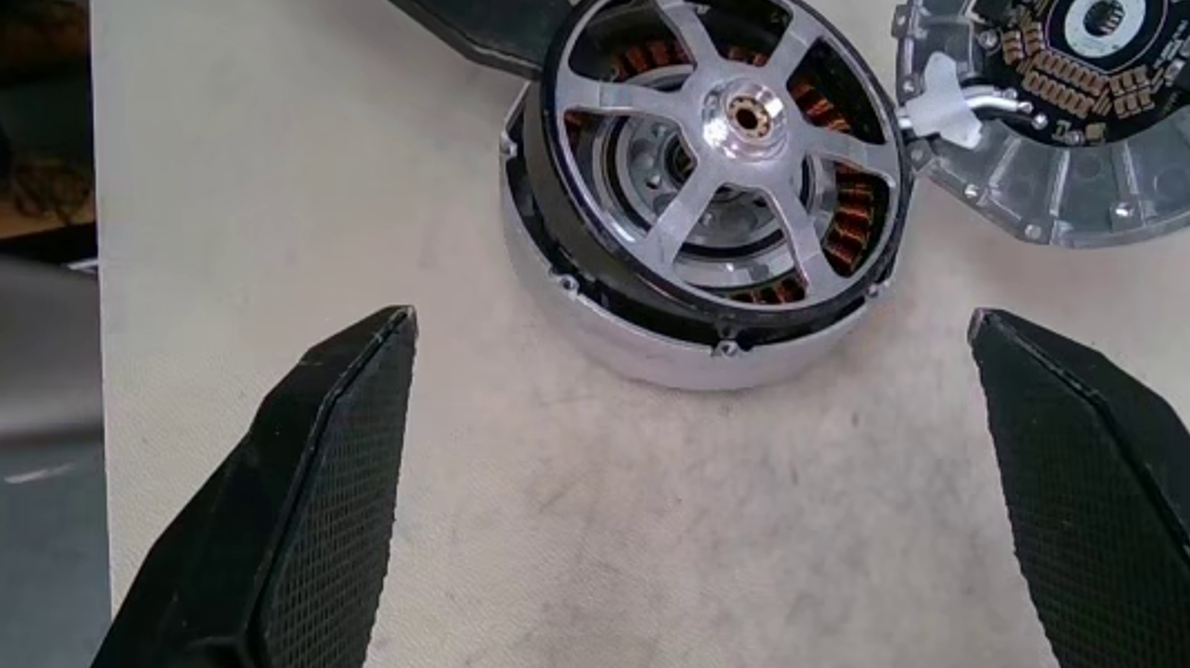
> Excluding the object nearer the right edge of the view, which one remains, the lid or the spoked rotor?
the spoked rotor
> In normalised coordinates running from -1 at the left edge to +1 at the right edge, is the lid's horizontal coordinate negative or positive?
positive
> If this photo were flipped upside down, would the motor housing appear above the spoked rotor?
yes
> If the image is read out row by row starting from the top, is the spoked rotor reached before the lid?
no
